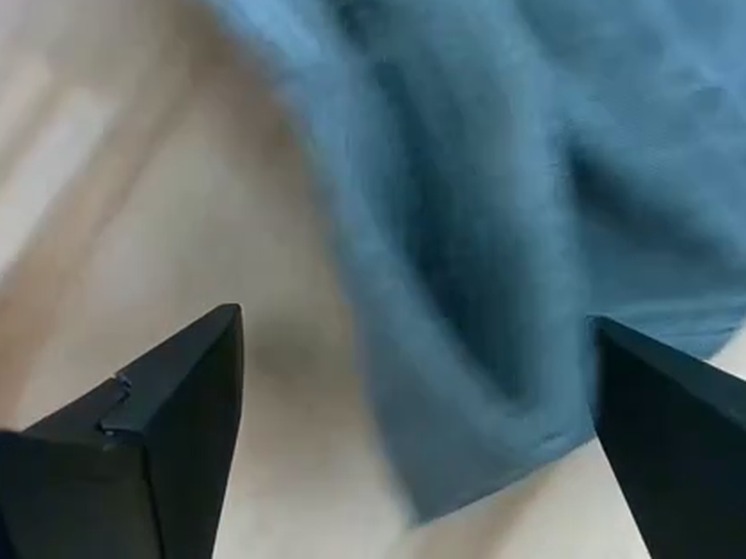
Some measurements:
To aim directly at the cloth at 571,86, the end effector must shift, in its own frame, up.
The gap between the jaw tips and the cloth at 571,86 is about 60 millimetres.
